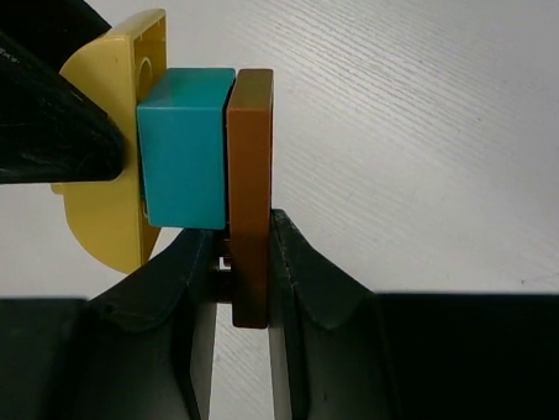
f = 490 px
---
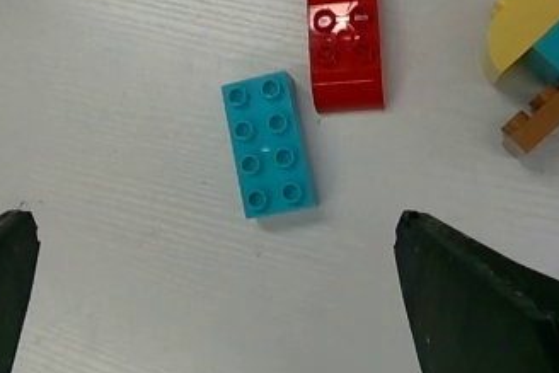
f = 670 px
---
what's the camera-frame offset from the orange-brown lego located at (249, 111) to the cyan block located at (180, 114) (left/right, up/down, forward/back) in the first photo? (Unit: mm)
15 to the left, 0 down, 1 forward

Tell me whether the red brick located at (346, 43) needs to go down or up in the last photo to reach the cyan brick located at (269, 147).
down

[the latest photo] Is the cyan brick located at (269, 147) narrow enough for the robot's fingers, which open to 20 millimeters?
nope

